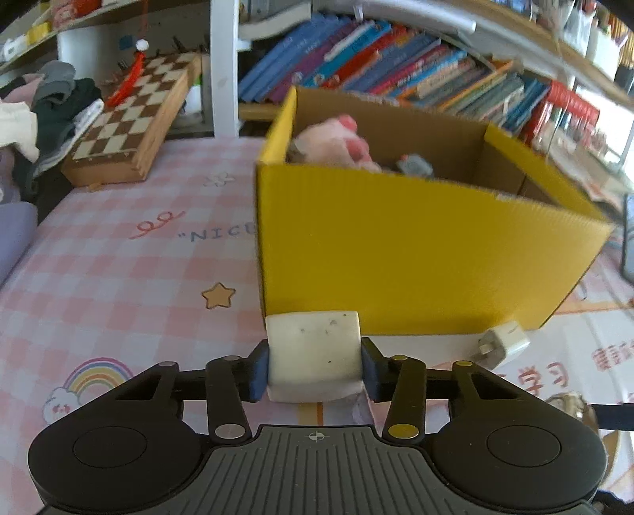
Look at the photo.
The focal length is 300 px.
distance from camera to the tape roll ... No tape roll in this image.
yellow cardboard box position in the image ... (396, 257)
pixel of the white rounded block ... (313, 348)
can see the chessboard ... Yep.
